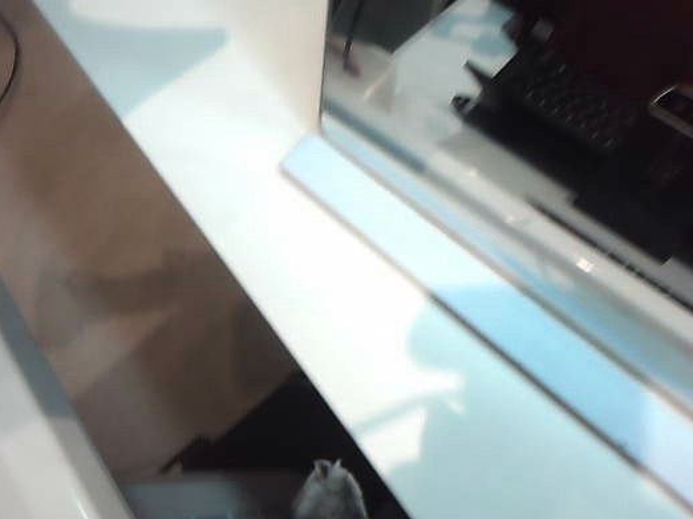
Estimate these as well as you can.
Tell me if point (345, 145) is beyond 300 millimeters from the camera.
Nope.
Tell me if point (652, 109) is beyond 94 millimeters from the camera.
Yep.
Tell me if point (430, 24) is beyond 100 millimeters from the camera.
Yep.
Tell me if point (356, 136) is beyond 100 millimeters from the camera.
Yep.
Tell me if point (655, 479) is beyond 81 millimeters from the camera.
Yep.
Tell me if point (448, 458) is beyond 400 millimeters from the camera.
Nope.
